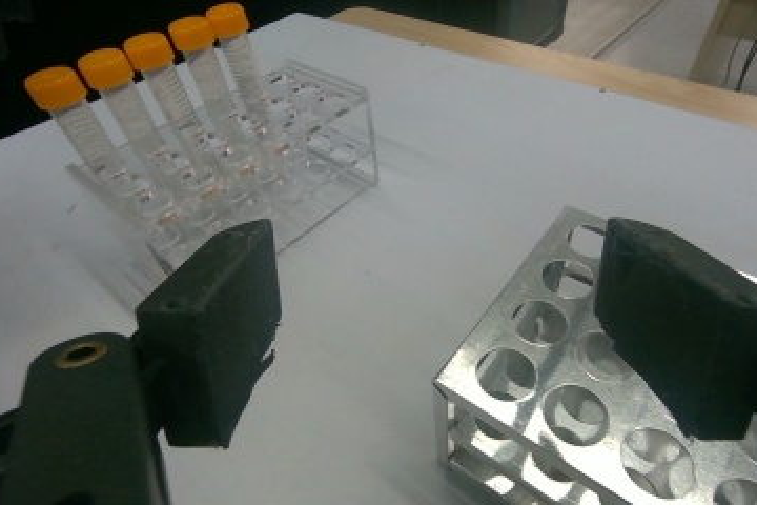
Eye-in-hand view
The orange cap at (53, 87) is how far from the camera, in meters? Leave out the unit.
0.201

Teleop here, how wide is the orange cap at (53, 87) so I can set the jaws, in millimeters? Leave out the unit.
20

